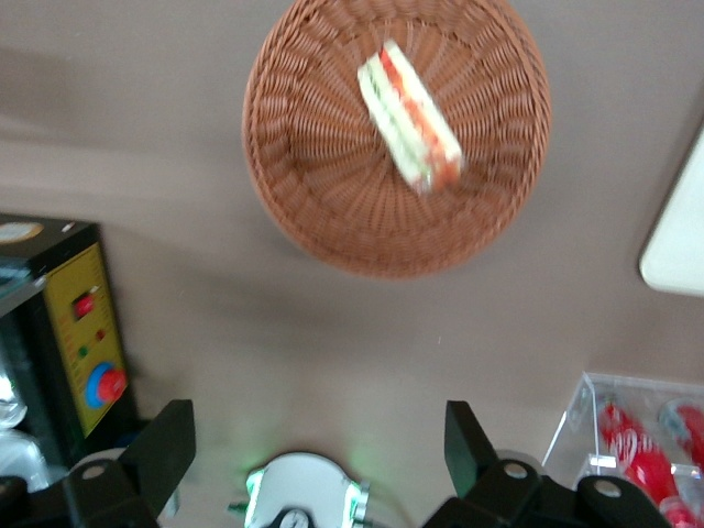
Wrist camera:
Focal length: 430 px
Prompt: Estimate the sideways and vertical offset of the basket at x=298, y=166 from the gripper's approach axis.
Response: In the end effector's frame, pointing the fingers straight at the basket at x=298, y=166 calls for a shift of 4.8 centimetres to the left and 11.3 centimetres up.

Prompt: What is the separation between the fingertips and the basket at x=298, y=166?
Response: The gap from the gripper tips to the basket is around 35.6 centimetres.

